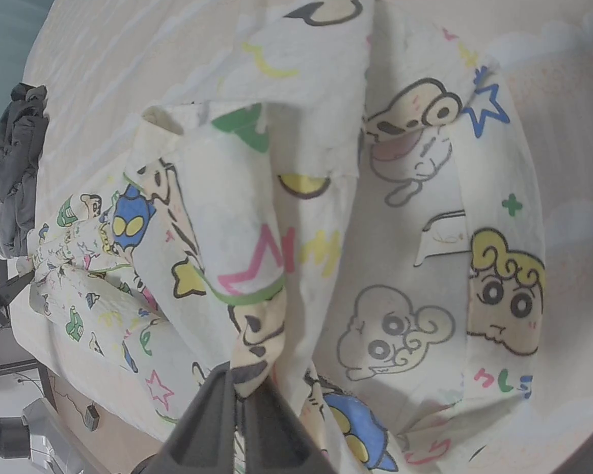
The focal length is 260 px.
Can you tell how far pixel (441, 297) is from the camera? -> 10.8 centimeters
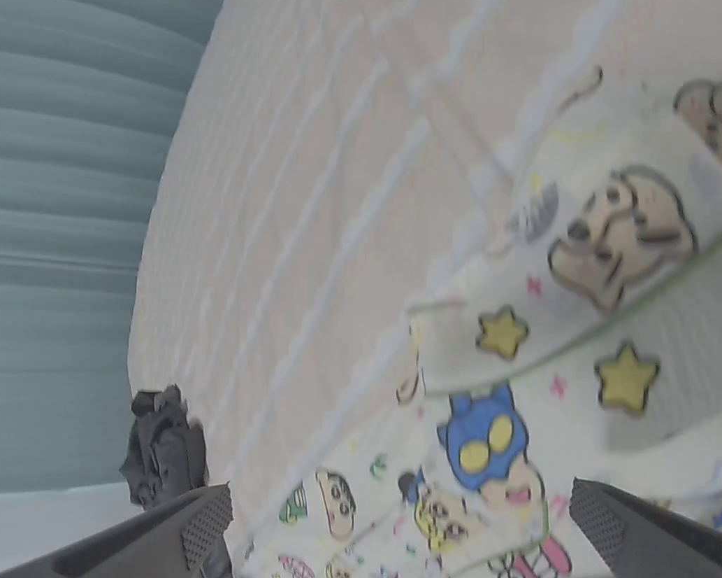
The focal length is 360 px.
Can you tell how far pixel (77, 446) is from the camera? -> 178.6 centimeters
